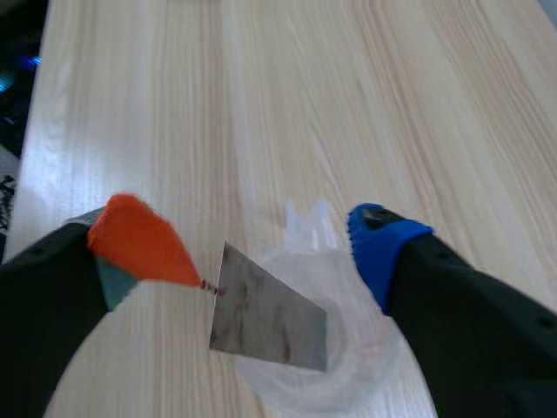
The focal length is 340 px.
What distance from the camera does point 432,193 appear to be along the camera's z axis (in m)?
0.314

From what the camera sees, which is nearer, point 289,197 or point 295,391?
point 295,391

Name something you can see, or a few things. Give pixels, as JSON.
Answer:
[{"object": "grey metal plate", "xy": [271, 318]}, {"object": "clear beaker", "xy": [300, 393]}]

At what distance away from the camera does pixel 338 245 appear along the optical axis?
0.292 metres

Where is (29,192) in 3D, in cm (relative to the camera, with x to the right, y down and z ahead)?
(-23.2, -1.3, 30.7)

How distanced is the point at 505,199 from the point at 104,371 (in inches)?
14.47

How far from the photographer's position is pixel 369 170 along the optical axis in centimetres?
32.3

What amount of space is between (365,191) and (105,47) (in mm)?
331

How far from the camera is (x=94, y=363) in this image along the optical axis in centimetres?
25.1

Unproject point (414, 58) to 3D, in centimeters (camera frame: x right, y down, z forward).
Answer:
(14.8, -16.8, 38.2)

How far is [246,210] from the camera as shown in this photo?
0.304 metres

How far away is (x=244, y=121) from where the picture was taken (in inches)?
13.51

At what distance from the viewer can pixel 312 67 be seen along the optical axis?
37.4 centimetres

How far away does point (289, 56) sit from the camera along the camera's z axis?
0.381m

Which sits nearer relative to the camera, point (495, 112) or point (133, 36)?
point (495, 112)

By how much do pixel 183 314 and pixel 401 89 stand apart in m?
0.310

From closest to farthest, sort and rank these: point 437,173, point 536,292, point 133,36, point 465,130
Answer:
point 536,292 → point 437,173 → point 465,130 → point 133,36

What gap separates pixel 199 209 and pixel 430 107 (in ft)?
0.843
